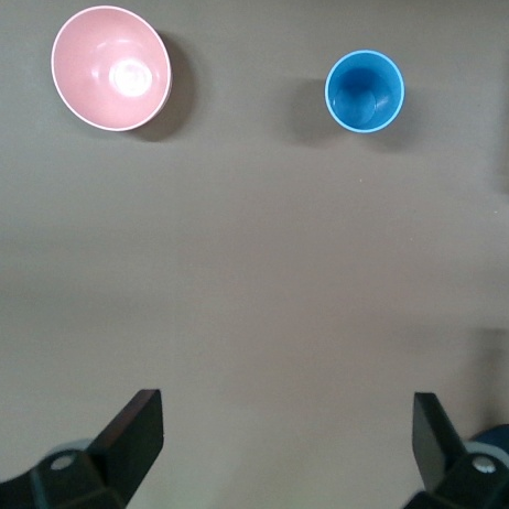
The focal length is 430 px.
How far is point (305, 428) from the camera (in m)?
0.636
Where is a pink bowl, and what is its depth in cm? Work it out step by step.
Pixel: (110, 63)
Opposite edges: (70, 109), (151, 28)
Apparent size = √((151 − 70)² + (109 − 28)²) = 115 px
Real size ≈ 13.5 cm
Distance from the camera = focal length × real size / apparent size = 430 × 13.5 / 115 = 50.5 cm
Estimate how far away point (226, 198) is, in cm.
56.9
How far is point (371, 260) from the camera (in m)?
0.587
